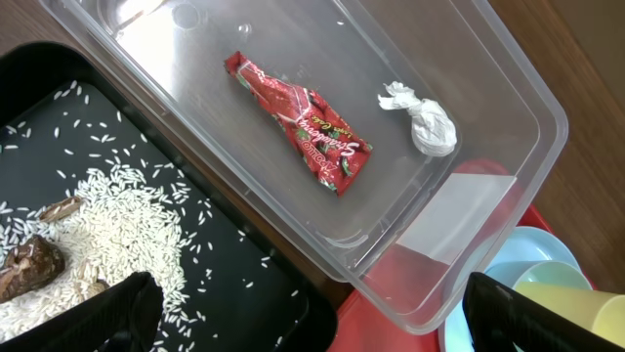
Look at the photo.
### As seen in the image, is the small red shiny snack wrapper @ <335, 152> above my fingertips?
Yes.

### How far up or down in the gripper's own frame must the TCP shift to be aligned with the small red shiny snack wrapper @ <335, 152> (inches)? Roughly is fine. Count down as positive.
1

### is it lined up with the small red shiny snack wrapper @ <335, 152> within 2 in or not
Yes.

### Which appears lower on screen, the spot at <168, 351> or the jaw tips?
The spot at <168, 351>.

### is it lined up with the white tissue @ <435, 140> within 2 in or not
No.

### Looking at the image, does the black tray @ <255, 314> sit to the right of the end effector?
No.

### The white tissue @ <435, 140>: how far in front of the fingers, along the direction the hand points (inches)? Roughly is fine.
7

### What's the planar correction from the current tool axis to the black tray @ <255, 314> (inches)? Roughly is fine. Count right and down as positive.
[-2, 5]

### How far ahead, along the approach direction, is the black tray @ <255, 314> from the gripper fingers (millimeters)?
104

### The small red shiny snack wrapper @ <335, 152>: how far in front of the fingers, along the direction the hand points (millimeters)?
172

